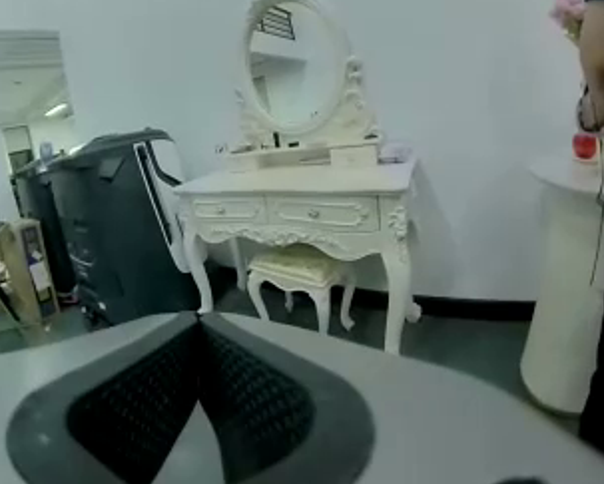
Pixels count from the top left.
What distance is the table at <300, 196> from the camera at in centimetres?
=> Approximately 102.2 centimeters
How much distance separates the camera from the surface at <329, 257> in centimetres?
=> Approximately 125.2 centimeters
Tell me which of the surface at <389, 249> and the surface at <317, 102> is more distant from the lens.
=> The surface at <317, 102>
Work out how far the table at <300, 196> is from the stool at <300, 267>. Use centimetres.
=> Approximately 30.6 centimeters
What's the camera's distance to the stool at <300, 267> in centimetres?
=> Approximately 119.9 centimeters
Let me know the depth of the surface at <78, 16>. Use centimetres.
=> Approximately 151.7 centimeters
